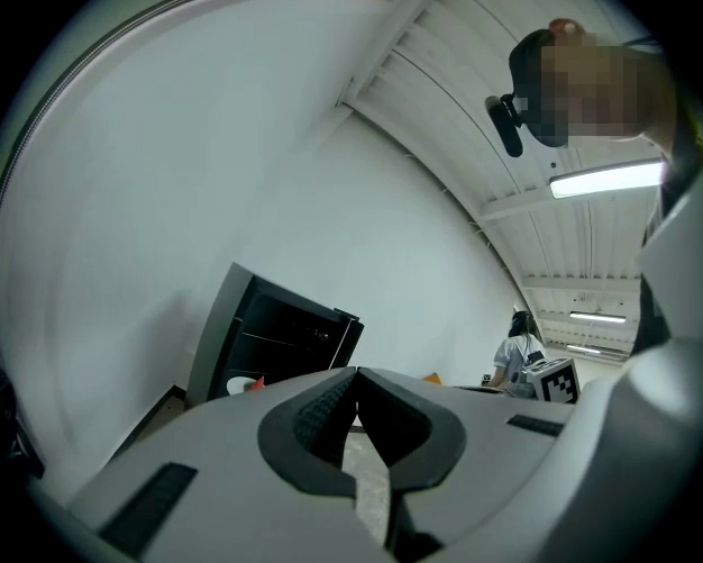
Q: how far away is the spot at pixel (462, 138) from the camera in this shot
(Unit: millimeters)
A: 1120 millimeters.
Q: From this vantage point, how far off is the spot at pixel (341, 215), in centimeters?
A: 123.4 centimeters.
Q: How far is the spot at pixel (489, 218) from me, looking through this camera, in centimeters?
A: 156.9 centimeters.
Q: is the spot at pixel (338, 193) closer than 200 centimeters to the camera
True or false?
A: True.
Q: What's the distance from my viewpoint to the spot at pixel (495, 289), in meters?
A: 2.104 meters.
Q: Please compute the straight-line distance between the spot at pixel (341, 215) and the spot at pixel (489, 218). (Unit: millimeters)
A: 1700 millimeters.
